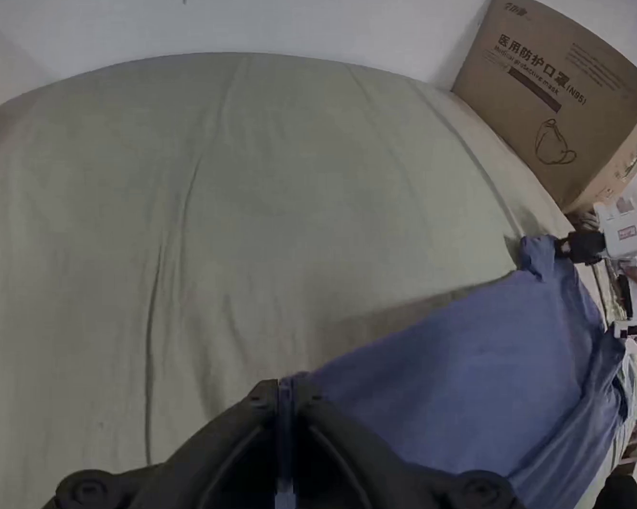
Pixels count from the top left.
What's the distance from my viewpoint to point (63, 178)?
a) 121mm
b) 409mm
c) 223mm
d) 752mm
c
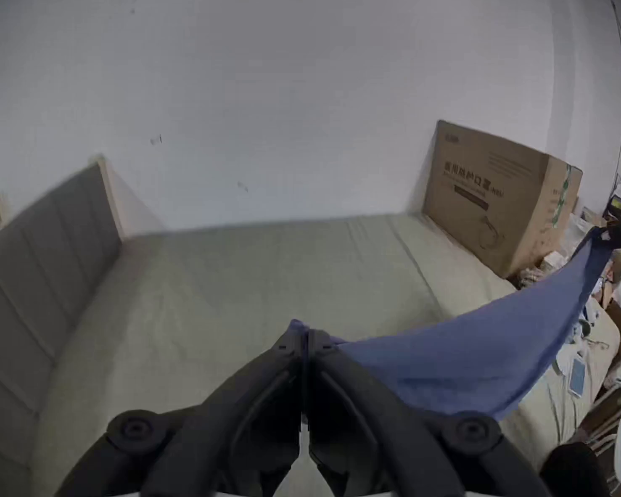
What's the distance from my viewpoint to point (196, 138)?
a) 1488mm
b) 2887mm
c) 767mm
c
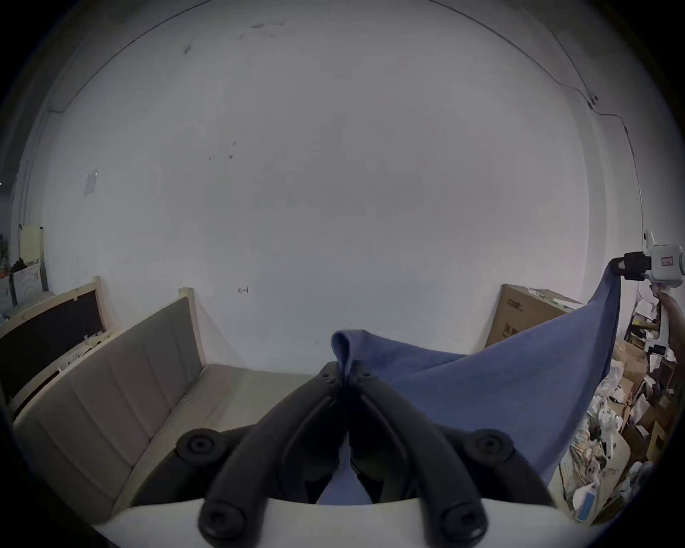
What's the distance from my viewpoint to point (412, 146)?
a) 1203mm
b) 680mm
b
